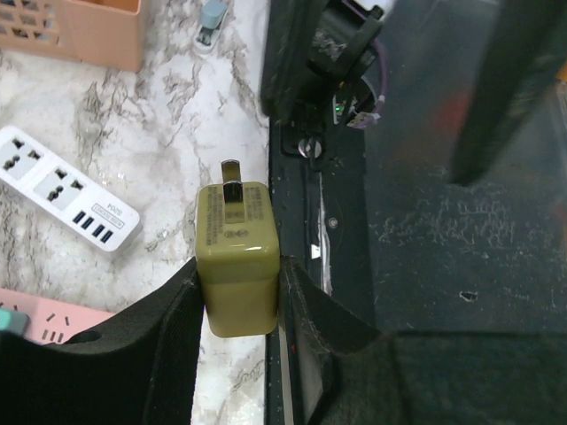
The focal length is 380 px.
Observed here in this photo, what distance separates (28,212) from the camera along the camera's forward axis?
0.360 metres

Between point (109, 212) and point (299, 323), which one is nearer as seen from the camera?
point (299, 323)

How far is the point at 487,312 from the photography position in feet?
1.616

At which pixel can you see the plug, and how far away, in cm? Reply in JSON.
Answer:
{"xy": [238, 257], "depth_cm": 11.9}

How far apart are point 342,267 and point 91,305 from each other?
26.8 cm

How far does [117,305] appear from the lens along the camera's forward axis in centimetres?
36.0

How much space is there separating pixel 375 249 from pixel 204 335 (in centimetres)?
22.4

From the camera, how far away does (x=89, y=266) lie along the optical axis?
0.363 metres

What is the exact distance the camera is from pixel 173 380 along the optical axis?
0.084 m

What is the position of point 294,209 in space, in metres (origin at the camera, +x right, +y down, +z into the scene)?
(0.012, -0.004, 0.453)

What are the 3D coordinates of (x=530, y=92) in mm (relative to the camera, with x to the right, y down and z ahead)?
(52, -25, 84)

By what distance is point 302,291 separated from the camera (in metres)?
0.104

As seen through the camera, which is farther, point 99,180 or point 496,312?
point 496,312

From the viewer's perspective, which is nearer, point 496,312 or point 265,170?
point 265,170

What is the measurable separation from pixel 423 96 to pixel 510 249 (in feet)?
0.816

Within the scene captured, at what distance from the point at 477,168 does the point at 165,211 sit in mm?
355

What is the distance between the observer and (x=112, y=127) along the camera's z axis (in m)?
0.415

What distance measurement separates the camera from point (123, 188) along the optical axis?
1.306ft
